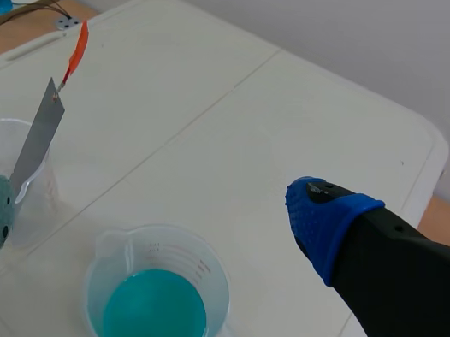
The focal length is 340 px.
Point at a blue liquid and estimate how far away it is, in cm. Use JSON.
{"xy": [154, 314], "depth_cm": 27.3}
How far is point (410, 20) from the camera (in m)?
0.51
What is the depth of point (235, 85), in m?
0.48
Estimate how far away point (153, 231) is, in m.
0.24
